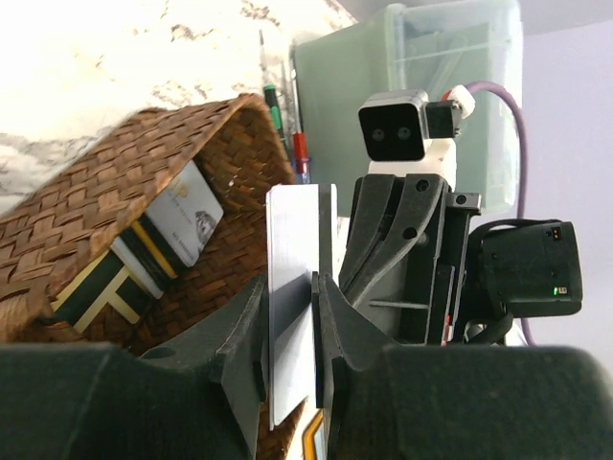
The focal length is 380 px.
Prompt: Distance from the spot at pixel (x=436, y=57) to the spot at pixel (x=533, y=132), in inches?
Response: 22.2

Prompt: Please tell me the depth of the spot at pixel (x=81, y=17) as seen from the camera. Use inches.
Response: 7.7

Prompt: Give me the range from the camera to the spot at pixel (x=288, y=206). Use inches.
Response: 5.4

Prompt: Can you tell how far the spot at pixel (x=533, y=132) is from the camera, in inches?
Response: 30.6

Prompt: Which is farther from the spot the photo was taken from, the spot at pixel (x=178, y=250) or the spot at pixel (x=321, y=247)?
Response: spot at pixel (x=178, y=250)

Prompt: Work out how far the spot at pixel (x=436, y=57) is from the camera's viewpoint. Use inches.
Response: 13.3

